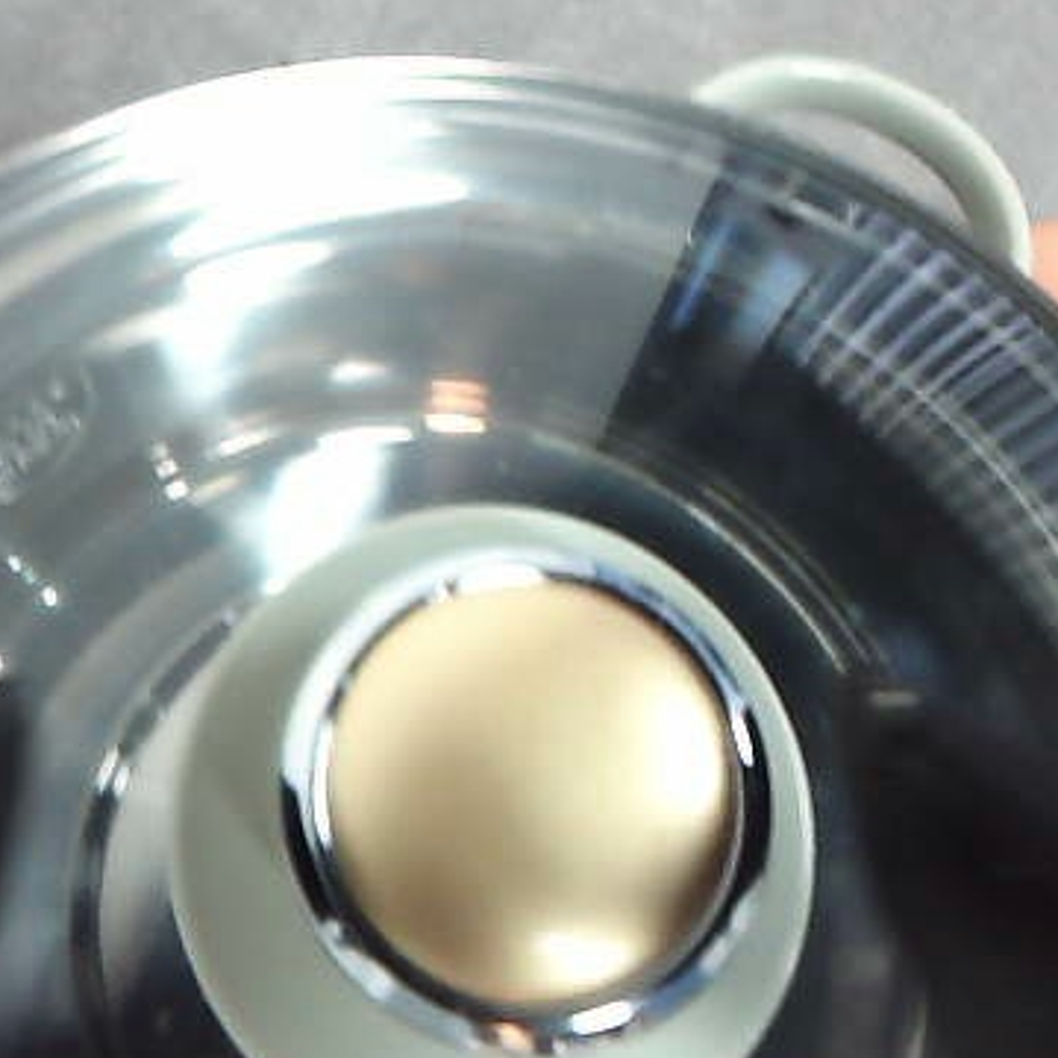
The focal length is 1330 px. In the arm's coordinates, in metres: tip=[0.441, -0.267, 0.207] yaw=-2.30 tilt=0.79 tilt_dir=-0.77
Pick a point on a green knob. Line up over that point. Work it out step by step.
Green knob: pixel (239, 862)
Where the gripper would land: (429, 709)
Error right in the image ≈ -0.020 m
Error up in the image ≈ -0.012 m
Image right, in the arm's axes = (cos(yaw), sin(yaw)) = (cos(-2.30), sin(-2.30)) = (-0.666, -0.746)
Image up, in the arm's axes = (-sin(yaw), cos(yaw)) = (0.746, -0.666)
Move = error right × image right + error up × image up = -0.020 × (-0.666, -0.746) + (-0.012) × (0.746, -0.666) = (0.004, 0.023) m
New position = tip + move = (0.441, -0.267) + (0.004, 0.023) = (0.445, -0.244) m
Length of the move = √(0.004² + 0.023²) = 0.023 m
Lined up already (within 0.02 m)? 0.023 ≥ 0.02, so no
